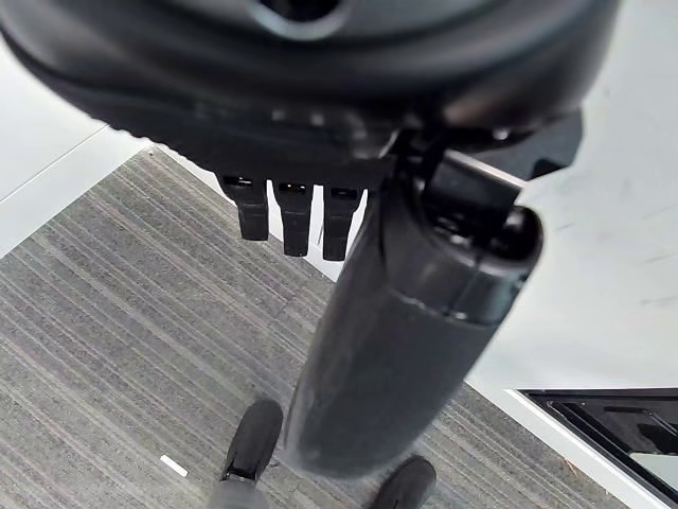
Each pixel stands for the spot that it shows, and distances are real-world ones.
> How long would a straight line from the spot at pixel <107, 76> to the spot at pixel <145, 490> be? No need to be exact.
about 0.69 m
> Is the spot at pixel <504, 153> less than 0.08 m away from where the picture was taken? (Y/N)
Y
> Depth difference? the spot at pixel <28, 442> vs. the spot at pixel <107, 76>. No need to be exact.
about 0.47 m
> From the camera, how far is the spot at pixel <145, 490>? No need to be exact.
about 0.53 m
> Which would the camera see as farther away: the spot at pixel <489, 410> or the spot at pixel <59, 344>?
the spot at pixel <489, 410>
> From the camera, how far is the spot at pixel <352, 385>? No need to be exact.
about 0.07 m
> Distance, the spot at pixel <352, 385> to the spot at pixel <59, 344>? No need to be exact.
about 0.72 m
